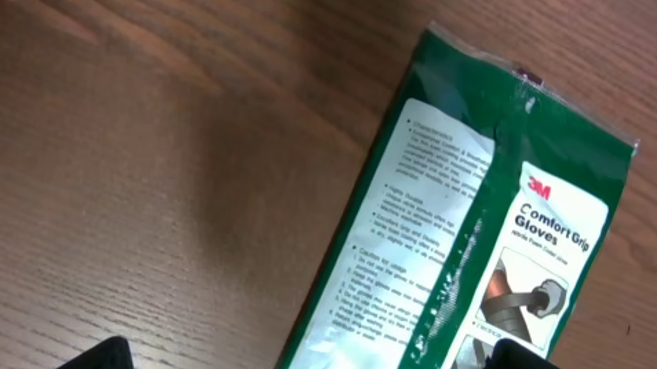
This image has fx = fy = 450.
Out of the spot at pixel <185, 276> and the spot at pixel <554, 171>, the one further from the camera is the spot at pixel <554, 171>.
Measured from the camera, the closer of the spot at pixel <603, 130> and the spot at pixel <33, 355> is the spot at pixel <33, 355>.
A straight line from the spot at pixel <455, 354> to the spot at pixel <603, 130> would be 6 inches long.
Looking through the camera, the spot at pixel <455, 354> is about 9 inches away.
The spot at pixel <601, 128> lies at roughly 10 inches from the camera.
